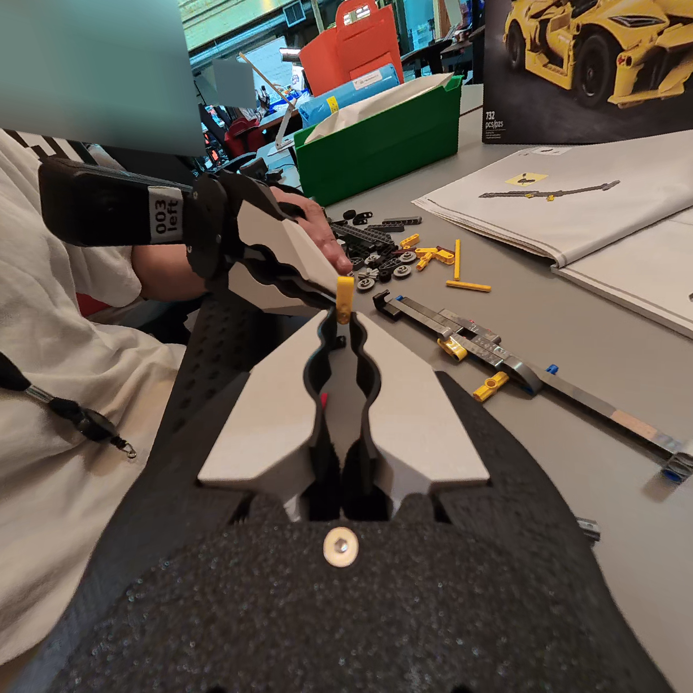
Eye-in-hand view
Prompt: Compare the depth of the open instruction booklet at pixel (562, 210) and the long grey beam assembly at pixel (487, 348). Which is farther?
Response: the open instruction booklet

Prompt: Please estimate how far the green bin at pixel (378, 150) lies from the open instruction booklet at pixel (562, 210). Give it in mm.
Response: ~327 mm

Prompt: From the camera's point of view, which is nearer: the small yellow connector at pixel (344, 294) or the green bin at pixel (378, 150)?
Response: the small yellow connector

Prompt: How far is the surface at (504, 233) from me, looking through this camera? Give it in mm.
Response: ~279 mm

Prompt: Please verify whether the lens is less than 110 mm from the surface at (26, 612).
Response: no

